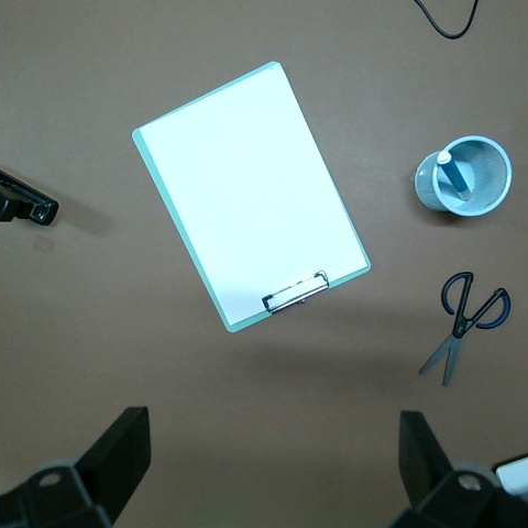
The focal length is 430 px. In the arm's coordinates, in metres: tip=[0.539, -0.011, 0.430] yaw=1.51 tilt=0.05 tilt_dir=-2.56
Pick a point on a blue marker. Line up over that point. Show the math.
Blue marker: at (450, 177)
Where the gripper would land: (304, 284)
Gap right in the picture ≈ 0.184 m
Gap up in the picture ≈ 0.137 m
Picture right, in the arm's axes = (cos(yaw), sin(yaw)) = (cos(1.51), sin(1.51)) = (0.061, 0.998)
Picture up, in the arm's axes = (-sin(yaw), cos(yaw)) = (-0.998, 0.061)
Move = gap right × picture right + gap up × picture up = 0.184 × (0.061, 0.998) + 0.137 × (-0.998, 0.061) = (-0.126, 0.192) m
Goal = tip + move = (0.539, -0.011) + (-0.126, 0.192) = (0.413, 0.181) m
Length of the move = √((-0.126)² + 0.192²) = 0.230 m
Lined up already (within 0.02 m)? 0.230 ≥ 0.02, so no
